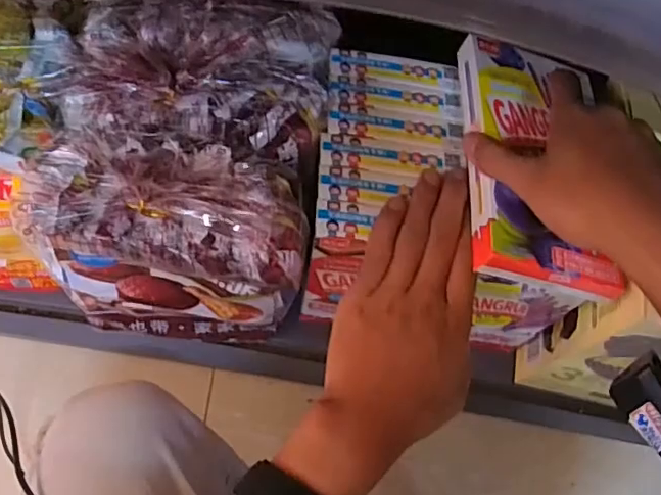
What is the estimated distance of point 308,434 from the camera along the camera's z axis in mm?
312

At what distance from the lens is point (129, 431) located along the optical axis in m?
0.388

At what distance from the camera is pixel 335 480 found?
29.5 centimetres

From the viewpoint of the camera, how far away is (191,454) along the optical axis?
15.83 inches

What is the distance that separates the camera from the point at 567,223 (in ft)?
0.985

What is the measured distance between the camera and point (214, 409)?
670 millimetres

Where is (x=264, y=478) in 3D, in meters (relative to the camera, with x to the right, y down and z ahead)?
(-0.032, 0.116, 0.301)

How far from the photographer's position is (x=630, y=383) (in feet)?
0.937

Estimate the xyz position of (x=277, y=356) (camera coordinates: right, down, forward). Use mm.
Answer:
(-43, 90, 512)

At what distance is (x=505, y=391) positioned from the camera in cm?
52.0

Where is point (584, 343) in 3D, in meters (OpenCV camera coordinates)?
(0.177, 0.056, 0.407)

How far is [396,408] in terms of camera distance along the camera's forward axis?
1.051 feet
